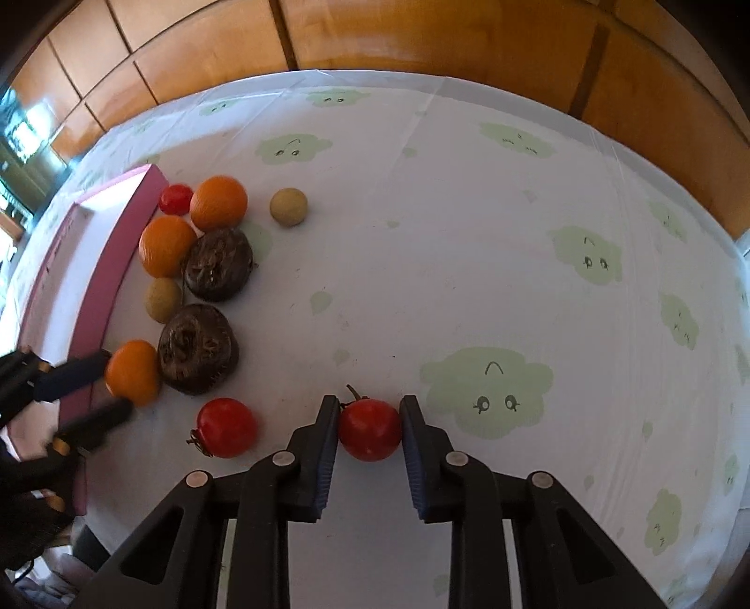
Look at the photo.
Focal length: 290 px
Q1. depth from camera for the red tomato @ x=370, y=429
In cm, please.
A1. 10.1 centimeters.

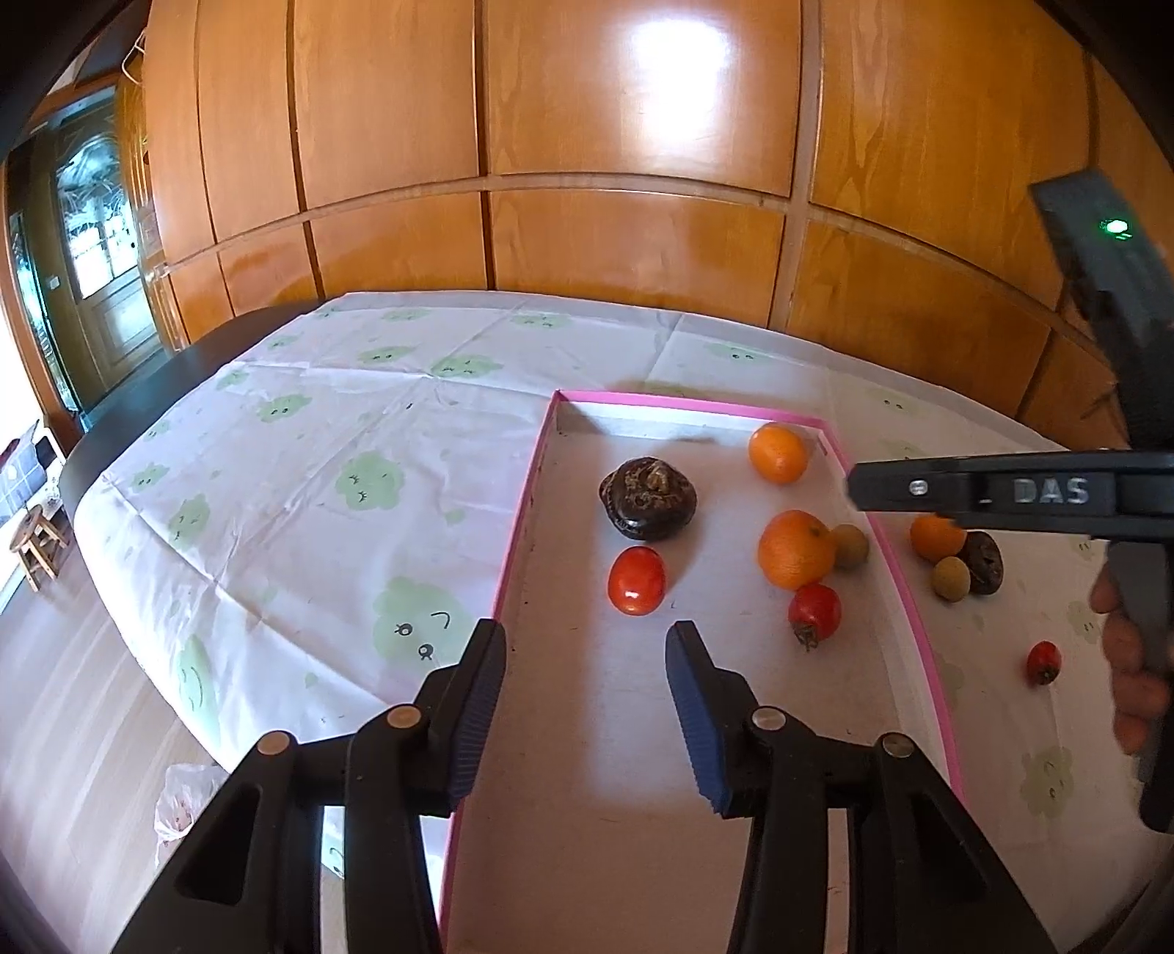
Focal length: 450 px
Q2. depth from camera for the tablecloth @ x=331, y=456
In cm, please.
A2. 28.9 centimeters.

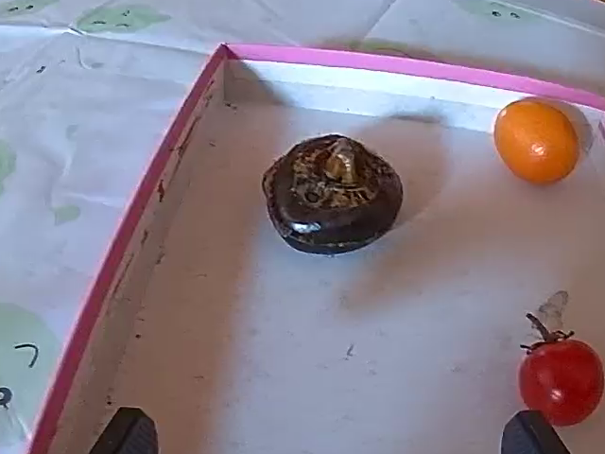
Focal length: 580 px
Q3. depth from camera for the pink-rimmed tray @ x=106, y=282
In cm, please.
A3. 15.9 centimeters.

